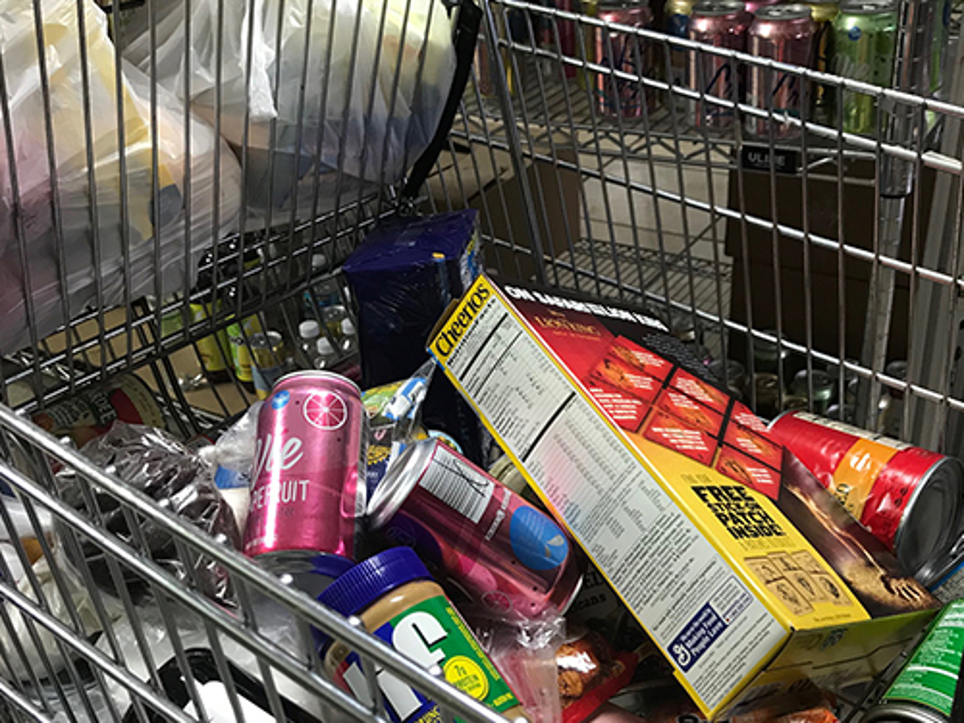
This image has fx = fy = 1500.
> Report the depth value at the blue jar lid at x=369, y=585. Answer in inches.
30.6 inches
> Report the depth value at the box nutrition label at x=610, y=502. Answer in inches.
33.1 inches
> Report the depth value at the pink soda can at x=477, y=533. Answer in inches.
34.1 inches
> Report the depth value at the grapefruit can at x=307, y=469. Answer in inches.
33.7 inches
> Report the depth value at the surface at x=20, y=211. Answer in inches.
33.3 inches
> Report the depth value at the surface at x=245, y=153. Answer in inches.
38.1 inches
